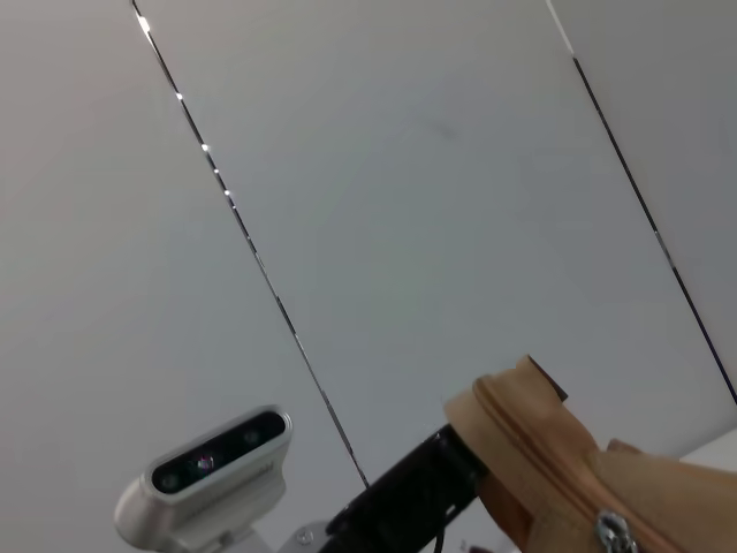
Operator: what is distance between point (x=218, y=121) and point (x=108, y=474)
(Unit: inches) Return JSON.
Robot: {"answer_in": 14.5}
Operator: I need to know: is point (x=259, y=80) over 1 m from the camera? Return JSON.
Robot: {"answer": false}
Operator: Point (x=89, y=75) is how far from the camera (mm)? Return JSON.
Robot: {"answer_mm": 696}
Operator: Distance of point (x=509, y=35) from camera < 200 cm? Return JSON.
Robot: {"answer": true}
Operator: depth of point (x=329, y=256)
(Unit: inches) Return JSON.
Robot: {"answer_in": 28.4}
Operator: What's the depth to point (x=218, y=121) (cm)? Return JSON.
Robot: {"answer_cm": 70.9}
